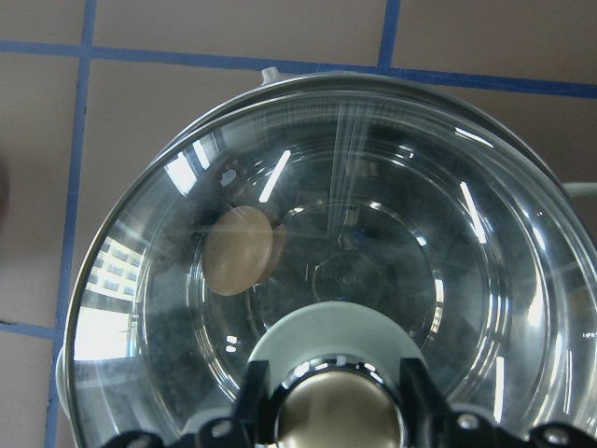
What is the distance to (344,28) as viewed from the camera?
1.072 ft

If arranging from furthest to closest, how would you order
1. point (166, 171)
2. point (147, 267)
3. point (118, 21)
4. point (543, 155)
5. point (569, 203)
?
point (118, 21) > point (543, 155) > point (147, 267) > point (166, 171) > point (569, 203)

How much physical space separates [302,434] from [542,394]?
5.23 inches

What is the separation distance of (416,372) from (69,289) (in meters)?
0.325

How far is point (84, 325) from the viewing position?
198mm

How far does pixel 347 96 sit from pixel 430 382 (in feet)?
0.405

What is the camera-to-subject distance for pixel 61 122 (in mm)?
358

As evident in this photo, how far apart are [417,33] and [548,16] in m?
0.093

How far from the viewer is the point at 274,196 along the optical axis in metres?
0.246

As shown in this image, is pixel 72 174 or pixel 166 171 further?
pixel 72 174

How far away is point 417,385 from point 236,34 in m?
0.299

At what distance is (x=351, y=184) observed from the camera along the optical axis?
24.3 centimetres

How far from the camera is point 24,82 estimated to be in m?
0.362

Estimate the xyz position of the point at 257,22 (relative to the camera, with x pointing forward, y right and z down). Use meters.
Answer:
(0.335, -0.036, -0.154)

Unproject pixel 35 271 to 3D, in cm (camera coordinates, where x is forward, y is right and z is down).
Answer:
(36.5, -22.8, 4.2)

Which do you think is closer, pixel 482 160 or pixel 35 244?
pixel 482 160

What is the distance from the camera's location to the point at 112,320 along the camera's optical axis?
0.210 m

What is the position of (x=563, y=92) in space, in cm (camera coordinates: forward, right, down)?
(30.8, 18.6, -9.2)

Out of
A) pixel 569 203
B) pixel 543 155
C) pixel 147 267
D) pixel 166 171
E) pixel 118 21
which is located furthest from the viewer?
pixel 118 21

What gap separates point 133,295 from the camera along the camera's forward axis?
0.219 meters

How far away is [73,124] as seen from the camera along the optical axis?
1.172 ft

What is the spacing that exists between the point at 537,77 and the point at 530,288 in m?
0.181

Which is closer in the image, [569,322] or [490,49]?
[569,322]
